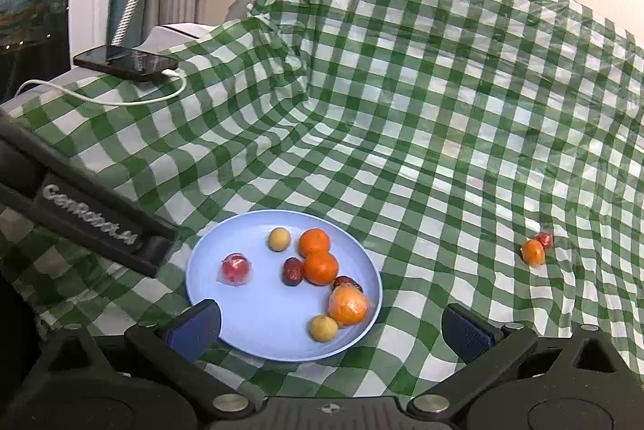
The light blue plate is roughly 19.9 centimeters across.
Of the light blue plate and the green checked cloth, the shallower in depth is the light blue plate.
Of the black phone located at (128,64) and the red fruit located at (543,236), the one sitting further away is the red fruit.
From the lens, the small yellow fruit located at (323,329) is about 30.1 centimeters away.
